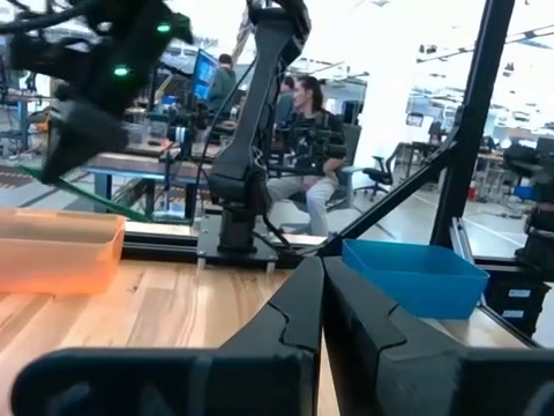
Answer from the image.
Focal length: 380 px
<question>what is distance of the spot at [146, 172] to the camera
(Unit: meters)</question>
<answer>Roughly 1.526 meters.</answer>
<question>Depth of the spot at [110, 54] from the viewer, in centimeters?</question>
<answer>About 34.8 centimeters.</answer>
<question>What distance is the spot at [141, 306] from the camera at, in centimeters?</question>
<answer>45.2 centimeters from the camera.</answer>
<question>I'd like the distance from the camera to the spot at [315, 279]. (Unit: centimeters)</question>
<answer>Looks like 8.7 centimeters.</answer>
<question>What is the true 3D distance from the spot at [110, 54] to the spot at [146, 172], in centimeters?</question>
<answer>Just about 123.6 centimeters.</answer>
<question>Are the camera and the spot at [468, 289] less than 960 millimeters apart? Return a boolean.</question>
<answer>True</answer>
